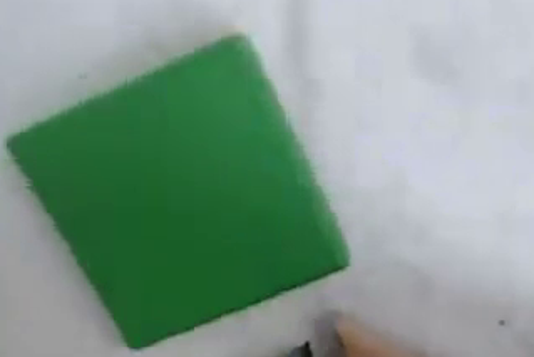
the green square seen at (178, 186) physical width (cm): 3.6
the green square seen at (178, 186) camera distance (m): 0.104
